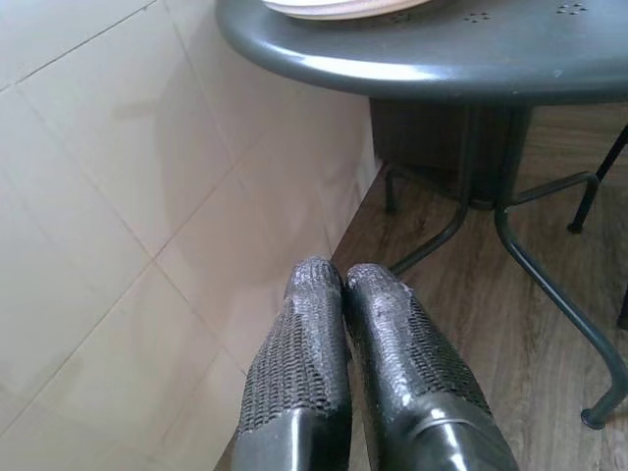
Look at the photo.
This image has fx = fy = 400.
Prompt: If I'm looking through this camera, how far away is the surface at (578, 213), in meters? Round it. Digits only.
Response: 0.90

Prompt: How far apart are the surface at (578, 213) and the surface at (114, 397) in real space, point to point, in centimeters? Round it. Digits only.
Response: 97

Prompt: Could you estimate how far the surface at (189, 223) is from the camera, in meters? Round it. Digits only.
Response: 0.53

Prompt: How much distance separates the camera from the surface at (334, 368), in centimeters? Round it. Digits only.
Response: 6

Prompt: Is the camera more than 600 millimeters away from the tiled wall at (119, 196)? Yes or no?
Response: no

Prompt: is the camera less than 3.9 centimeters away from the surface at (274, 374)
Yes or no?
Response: no

